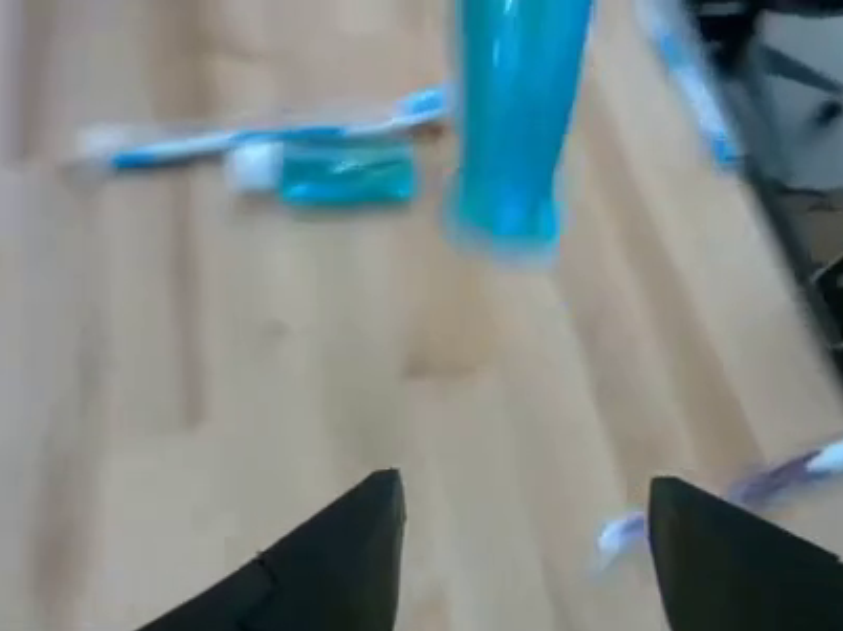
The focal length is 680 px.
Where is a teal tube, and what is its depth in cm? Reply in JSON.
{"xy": [516, 34], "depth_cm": 13.8}
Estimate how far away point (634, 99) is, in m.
0.428
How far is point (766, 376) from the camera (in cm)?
35.3
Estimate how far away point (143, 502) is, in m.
0.272
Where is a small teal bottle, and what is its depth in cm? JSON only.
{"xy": [344, 170], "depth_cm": 34.6}
